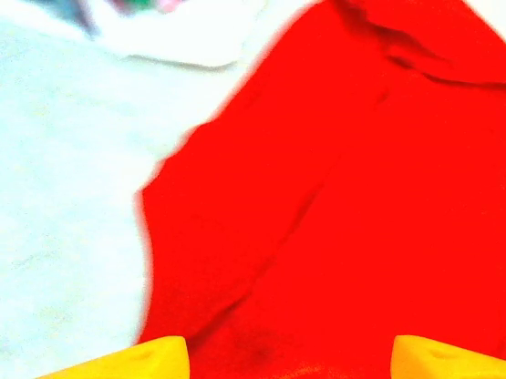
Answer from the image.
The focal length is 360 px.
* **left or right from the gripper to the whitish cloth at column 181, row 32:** Left
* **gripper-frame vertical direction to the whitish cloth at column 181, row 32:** Up
